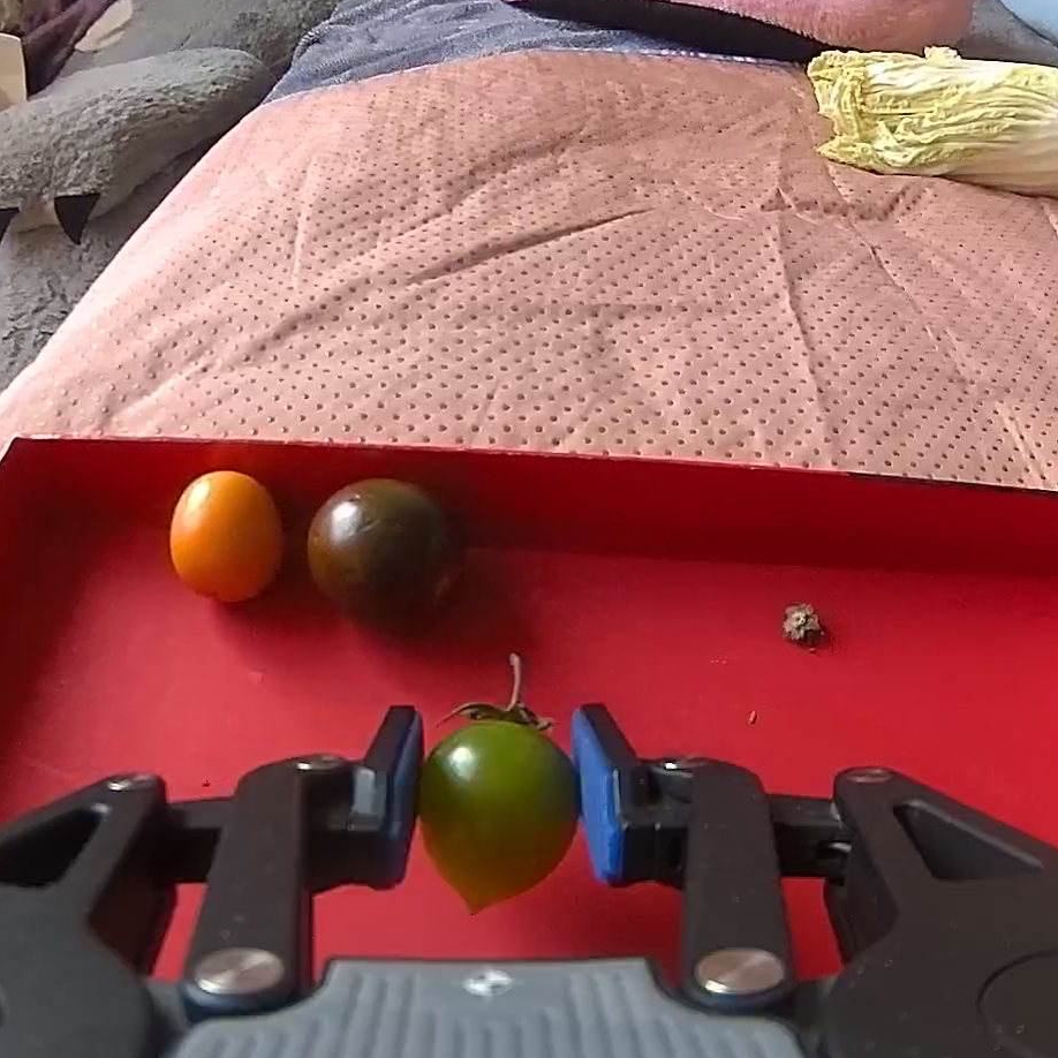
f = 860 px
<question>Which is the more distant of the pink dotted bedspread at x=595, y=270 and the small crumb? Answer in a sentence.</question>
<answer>Ranking the pink dotted bedspread and the small crumb by depth, the farther comes out as the pink dotted bedspread.</answer>
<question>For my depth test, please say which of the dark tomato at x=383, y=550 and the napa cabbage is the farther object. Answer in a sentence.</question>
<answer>When the dark tomato at x=383, y=550 and the napa cabbage are compared by camera distance, the farther is the napa cabbage.</answer>
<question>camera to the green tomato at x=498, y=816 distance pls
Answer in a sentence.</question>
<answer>The z-distance from the camera to the green tomato at x=498, y=816 is 13 cm.</answer>
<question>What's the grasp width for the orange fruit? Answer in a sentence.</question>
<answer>The span of the orange fruit from edge to edge is 3 cm.</answer>
